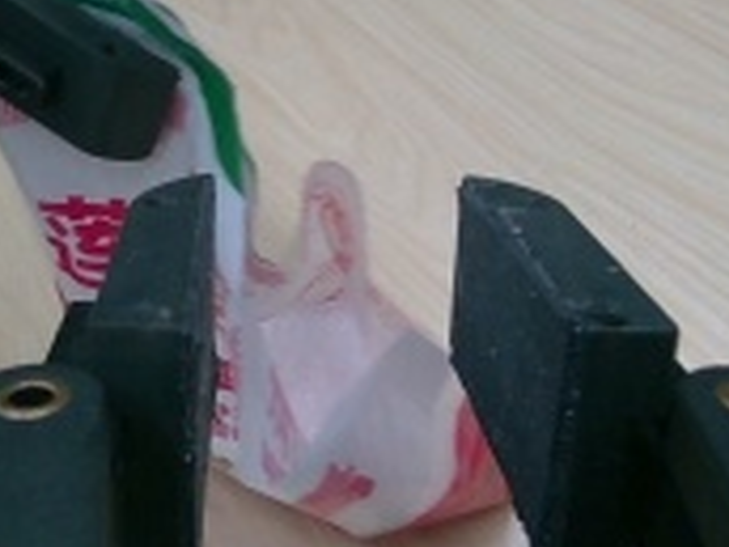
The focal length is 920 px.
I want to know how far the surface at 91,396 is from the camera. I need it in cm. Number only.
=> 6.6
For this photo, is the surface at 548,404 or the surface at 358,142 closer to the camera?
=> surface at 548,404
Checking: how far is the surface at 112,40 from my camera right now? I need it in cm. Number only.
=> 16.0
